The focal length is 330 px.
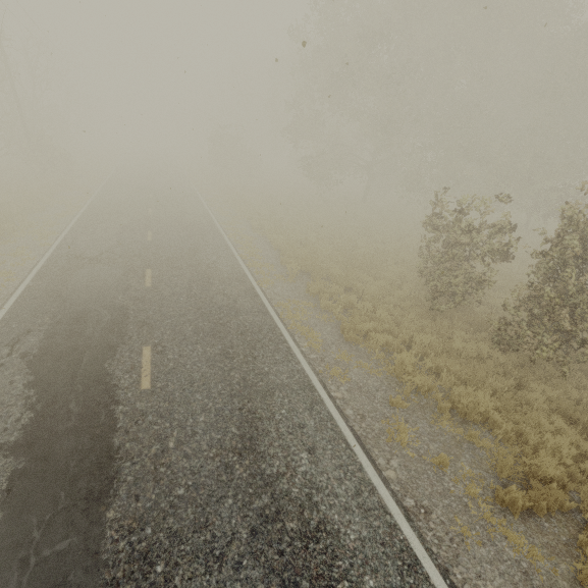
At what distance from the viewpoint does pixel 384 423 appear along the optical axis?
6.80m

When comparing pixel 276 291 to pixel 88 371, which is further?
pixel 276 291

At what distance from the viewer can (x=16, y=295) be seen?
9.37m

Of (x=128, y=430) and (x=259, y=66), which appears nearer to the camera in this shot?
(x=128, y=430)

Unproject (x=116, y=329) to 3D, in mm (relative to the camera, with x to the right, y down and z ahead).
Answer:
(-4558, 923, 8188)

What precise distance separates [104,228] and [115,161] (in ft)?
102

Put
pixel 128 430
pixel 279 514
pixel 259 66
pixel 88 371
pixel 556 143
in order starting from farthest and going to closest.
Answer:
1. pixel 259 66
2. pixel 556 143
3. pixel 88 371
4. pixel 128 430
5. pixel 279 514

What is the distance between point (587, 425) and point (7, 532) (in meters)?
10.5

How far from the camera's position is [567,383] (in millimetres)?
8754

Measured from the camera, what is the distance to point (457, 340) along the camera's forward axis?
950cm

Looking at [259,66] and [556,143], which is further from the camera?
[259,66]

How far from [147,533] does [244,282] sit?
28.2 ft

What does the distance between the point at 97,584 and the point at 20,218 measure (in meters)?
17.7

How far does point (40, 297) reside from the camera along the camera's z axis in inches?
368

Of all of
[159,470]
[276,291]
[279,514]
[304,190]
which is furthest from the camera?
[304,190]

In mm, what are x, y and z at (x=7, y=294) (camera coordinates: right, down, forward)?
(-8680, 8, 9590)

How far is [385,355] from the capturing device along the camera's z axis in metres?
9.10

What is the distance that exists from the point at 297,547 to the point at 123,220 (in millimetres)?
17324

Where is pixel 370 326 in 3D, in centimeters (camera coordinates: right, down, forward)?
(227, 99, 981)

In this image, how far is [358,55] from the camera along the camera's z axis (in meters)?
20.3
